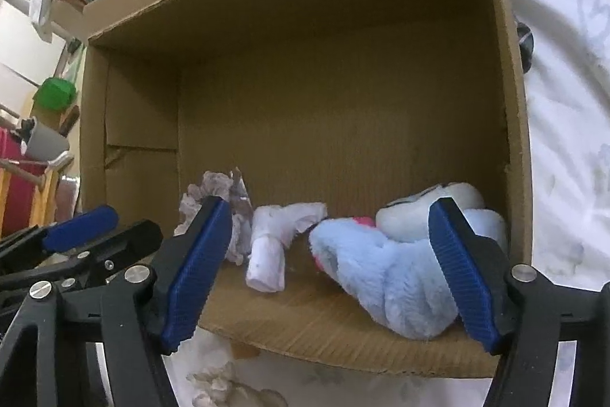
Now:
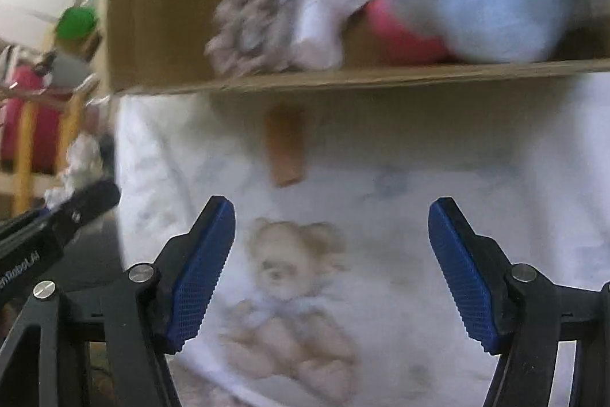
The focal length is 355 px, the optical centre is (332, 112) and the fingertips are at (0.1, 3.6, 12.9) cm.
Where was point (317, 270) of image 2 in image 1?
out of view
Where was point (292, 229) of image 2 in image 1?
[250, 392]
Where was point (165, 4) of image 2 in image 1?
[134, 188]
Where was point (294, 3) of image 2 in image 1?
[249, 213]
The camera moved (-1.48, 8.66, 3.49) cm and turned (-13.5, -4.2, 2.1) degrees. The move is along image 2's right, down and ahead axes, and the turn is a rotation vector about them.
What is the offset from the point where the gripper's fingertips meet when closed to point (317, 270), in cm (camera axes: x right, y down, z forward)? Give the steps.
Same point in image 1: out of view, so can't triangulate
Depth by eye ≈ 20.0 cm
Right of the camera ≈ -0.9 cm
Down from the camera ≈ 9.6 cm
Offset = (right, down, depth) - fingertips = (-0.9, 9.6, 20.0) - (0.1, 3.6, 12.9) = (-1.0, 6.0, 7.1) cm
Between the fingers? no
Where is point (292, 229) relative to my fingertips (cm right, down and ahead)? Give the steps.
Same point in image 1: (250, 392)
Lens distortion: too large to triangulate
Depth by eye ≈ 21.6 cm
Right of the camera ≈ -2.6 cm
Down from the camera ≈ 7.4 cm
Offset = (right, down, depth) - fingertips = (-2.6, 7.4, 21.6) - (0.1, 3.6, 12.9) = (-2.7, 3.8, 8.7) cm
Between the fingers? no
